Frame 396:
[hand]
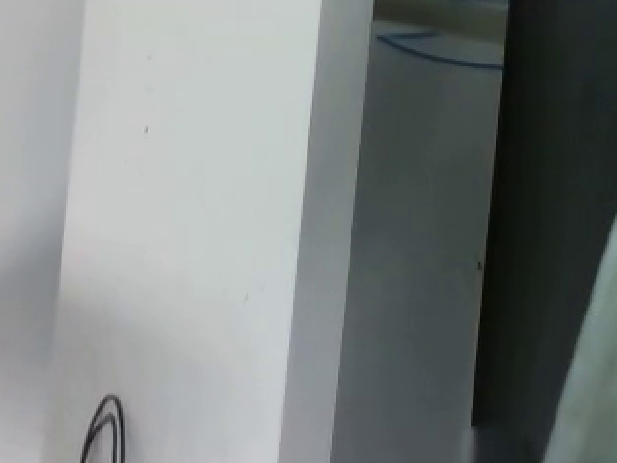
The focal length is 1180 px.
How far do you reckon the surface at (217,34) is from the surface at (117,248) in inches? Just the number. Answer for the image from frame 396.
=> 8.3
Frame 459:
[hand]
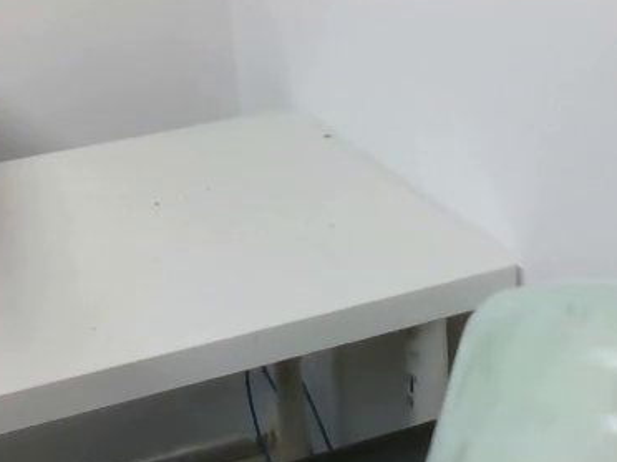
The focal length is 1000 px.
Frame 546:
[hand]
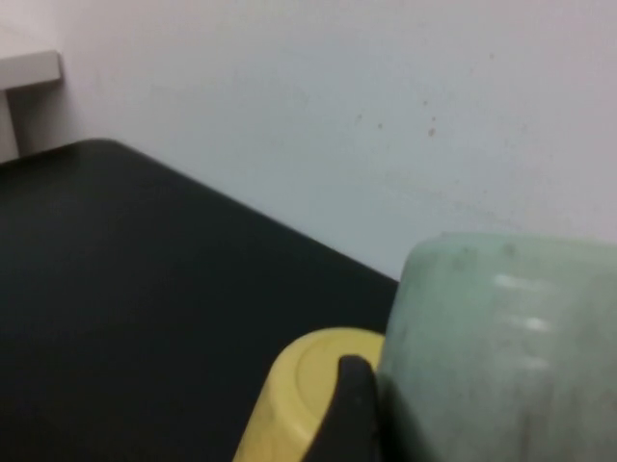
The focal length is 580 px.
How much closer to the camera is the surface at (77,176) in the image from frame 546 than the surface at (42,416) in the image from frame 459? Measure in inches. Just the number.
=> 6.9
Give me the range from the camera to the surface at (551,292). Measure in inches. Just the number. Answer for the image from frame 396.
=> 21.7
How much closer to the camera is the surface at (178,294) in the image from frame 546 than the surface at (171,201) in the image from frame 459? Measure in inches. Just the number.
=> 21.7
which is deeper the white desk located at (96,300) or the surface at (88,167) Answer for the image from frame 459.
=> surface at (88,167)
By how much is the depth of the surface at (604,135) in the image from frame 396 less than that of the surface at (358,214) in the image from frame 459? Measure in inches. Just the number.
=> 14.3
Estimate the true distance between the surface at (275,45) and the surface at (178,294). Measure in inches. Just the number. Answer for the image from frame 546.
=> 7.2
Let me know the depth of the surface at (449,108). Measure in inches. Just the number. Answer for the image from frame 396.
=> 32.3
